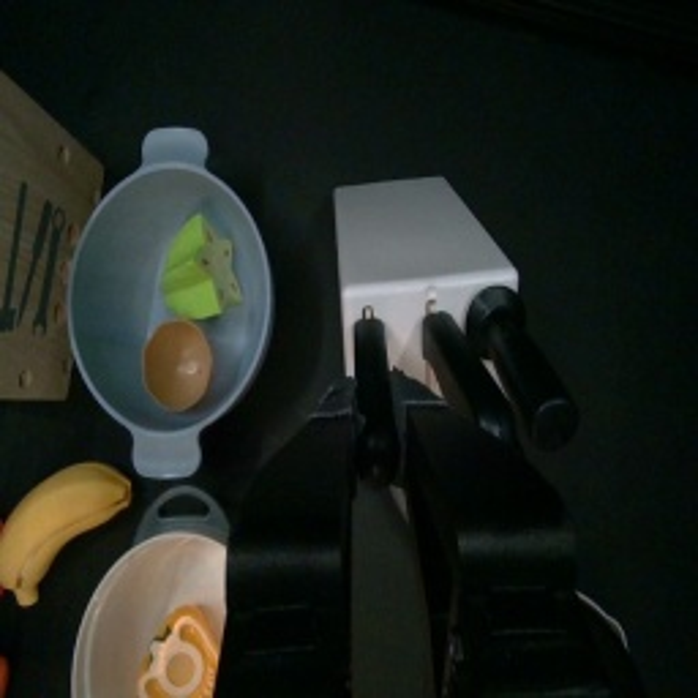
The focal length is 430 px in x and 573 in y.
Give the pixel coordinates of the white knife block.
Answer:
[415, 252]

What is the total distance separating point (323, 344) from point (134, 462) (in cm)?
12.9

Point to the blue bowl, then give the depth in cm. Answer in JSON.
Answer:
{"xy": [110, 287], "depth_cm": 26.7}

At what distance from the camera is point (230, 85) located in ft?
1.03

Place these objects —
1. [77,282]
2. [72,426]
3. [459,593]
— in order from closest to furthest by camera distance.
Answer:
1. [459,593]
2. [77,282]
3. [72,426]

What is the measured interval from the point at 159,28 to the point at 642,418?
407 mm

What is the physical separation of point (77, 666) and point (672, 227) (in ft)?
1.42

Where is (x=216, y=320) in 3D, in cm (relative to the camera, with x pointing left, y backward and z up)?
(9.1, -29.0, 1.4)

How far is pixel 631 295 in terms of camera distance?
0.30 metres

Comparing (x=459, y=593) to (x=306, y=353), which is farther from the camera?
(x=306, y=353)

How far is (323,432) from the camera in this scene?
0.344ft

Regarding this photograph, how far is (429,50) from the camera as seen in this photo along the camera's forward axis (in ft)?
1.03

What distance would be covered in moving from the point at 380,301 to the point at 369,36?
0.22 metres

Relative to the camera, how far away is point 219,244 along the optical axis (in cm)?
27.9

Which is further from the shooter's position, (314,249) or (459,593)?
(314,249)

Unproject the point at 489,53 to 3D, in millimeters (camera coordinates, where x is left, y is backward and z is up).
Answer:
(-103, -314, 163)

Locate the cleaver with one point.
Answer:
[369,369]

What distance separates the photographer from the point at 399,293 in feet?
0.53

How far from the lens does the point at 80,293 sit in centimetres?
25.2

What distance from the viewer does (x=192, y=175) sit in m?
0.25
